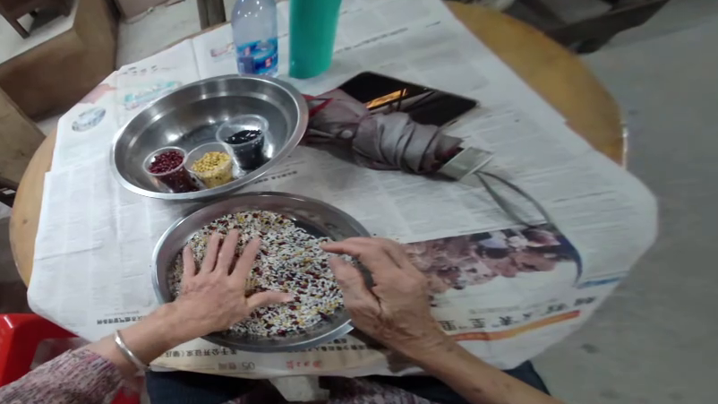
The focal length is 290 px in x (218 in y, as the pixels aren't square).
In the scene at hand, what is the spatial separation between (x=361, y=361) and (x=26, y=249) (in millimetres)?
549

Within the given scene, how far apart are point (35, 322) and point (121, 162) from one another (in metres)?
0.45

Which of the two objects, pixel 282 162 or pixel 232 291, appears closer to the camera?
pixel 232 291

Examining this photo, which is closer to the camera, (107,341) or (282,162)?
(107,341)

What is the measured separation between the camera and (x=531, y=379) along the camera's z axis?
42.5 cm

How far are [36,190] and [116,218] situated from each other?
25.3cm

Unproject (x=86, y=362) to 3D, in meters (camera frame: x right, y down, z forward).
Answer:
(-0.186, 0.171, 0.147)

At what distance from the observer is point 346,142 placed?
460 mm

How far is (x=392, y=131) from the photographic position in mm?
438

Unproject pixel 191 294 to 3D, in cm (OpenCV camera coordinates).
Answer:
(-14.4, 12.5, 27.1)

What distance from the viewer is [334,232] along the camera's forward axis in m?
0.39

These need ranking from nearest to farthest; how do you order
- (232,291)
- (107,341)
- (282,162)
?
(107,341)
(232,291)
(282,162)

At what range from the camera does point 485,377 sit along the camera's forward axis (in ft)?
1.00

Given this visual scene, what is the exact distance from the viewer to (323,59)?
0.56 m

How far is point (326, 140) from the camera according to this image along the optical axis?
462 millimetres

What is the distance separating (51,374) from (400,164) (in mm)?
469

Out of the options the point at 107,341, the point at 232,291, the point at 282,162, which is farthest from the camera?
the point at 282,162

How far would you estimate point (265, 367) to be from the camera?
0.29m

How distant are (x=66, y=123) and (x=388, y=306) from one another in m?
0.76

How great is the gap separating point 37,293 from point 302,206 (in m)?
0.44

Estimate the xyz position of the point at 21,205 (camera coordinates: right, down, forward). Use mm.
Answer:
(-594, -31, 359)

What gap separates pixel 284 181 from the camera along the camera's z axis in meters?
0.44
